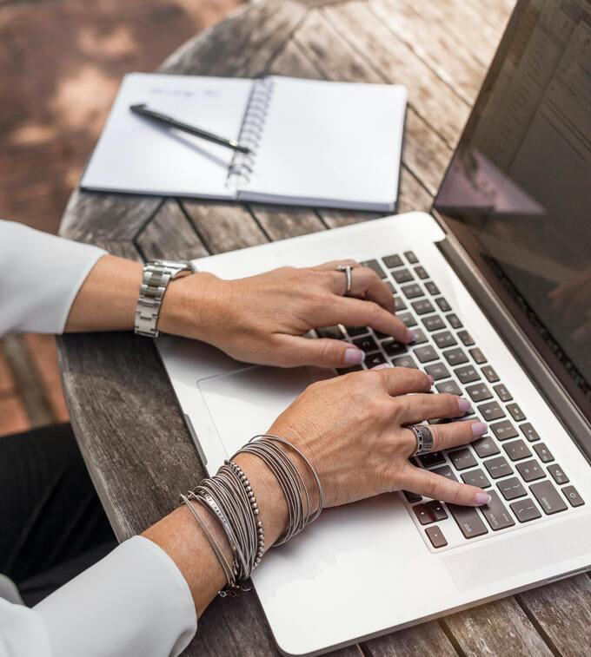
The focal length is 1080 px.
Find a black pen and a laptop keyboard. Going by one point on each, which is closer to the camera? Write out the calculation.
Black pen: pixel (187, 128), depth ≈ 104.8 cm
Laptop keyboard: pixel (491, 402), depth ≈ 87.0 cm
Depths: 87.0 < 104.8
Closer to the camera: laptop keyboard
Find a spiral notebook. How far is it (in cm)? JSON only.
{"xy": [274, 130], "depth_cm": 107.0}
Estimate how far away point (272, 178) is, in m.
1.027
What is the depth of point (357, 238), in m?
0.982
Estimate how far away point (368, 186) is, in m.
1.024
